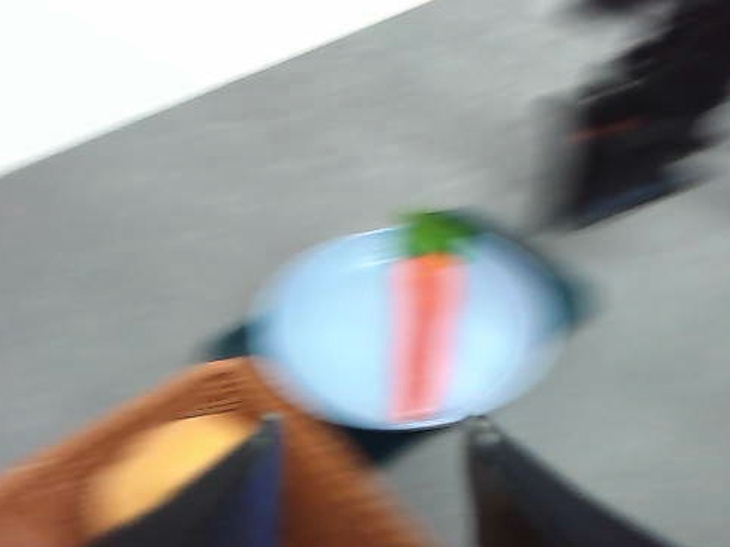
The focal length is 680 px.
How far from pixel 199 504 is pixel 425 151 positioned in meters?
0.633

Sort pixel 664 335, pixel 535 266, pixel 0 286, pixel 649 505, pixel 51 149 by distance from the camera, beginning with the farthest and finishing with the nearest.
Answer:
pixel 51 149 > pixel 0 286 > pixel 535 266 > pixel 664 335 > pixel 649 505

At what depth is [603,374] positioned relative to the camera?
18.61 inches

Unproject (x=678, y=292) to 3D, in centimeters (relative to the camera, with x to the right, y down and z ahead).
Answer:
(24.3, 1.5, 52.8)

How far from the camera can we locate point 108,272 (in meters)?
0.597

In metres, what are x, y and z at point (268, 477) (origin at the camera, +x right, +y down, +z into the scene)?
(-0.016, 0.035, 0.115)

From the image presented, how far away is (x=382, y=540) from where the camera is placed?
0.343m

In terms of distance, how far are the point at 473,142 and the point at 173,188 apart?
307 mm

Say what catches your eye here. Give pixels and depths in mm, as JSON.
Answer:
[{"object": "carrot", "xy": [425, 334], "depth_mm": 506}]

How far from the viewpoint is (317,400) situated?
18.35 inches

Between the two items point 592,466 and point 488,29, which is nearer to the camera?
point 592,466

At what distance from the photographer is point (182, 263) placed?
599 millimetres

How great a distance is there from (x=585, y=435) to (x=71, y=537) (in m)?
0.318

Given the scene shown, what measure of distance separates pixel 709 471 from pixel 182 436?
0.314 metres

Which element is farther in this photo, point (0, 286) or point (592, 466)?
point (0, 286)

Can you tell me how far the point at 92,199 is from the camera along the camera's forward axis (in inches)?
26.80

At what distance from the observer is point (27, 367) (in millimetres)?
521

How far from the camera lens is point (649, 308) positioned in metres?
0.516
